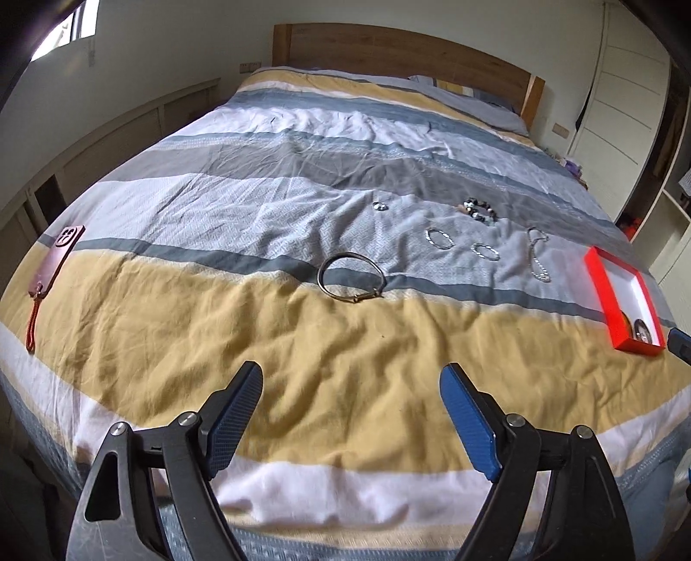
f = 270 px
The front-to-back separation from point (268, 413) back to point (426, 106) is 0.856 m.
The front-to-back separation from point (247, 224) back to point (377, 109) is 0.556 m.
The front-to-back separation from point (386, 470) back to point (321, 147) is 0.344 m.
